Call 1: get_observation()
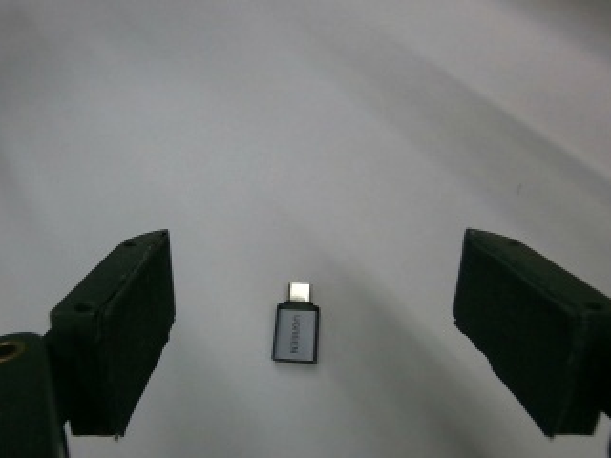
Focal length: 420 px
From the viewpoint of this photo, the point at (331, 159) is 0.168 m away.
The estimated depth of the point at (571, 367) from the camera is 0.067 m.
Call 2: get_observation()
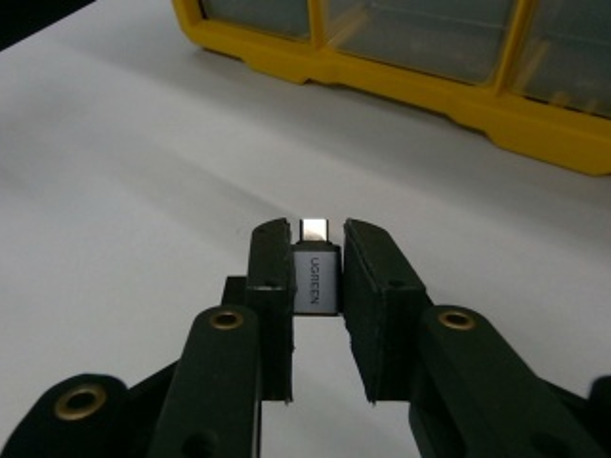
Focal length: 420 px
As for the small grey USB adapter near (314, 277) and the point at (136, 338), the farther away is the point at (136, 338).
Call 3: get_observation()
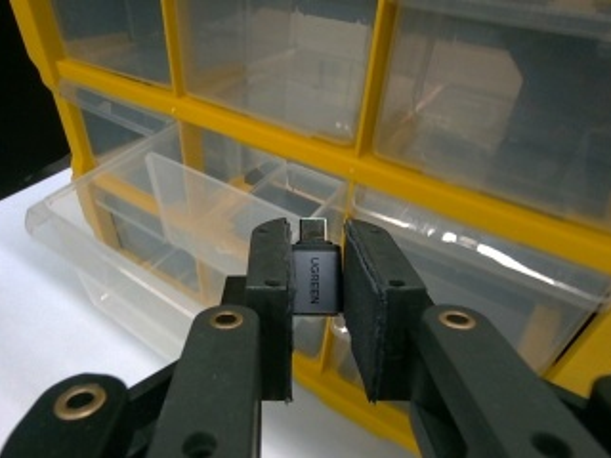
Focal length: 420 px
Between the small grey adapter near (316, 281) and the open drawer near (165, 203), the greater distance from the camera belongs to the open drawer.
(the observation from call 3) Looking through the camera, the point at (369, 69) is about 0.176 m away.
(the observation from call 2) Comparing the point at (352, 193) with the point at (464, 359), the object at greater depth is the point at (352, 193).
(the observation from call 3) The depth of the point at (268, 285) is 0.079 m.
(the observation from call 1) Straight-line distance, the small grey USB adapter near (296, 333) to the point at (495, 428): 0.064 m.
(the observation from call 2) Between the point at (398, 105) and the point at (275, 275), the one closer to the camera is the point at (275, 275).
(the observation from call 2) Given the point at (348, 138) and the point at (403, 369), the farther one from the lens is the point at (348, 138).
